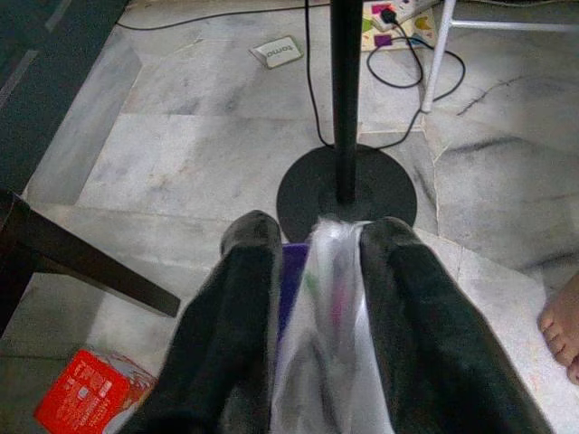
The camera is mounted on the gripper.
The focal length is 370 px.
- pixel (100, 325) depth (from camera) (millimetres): 730
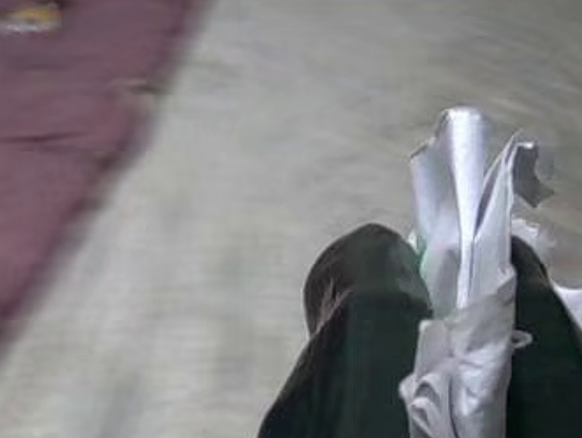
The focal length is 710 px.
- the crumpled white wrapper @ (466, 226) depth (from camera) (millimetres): 81
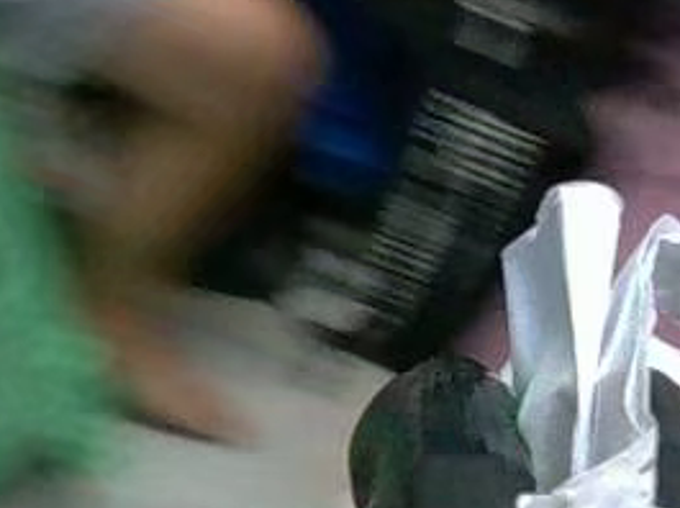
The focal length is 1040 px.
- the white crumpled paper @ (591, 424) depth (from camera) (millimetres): 75
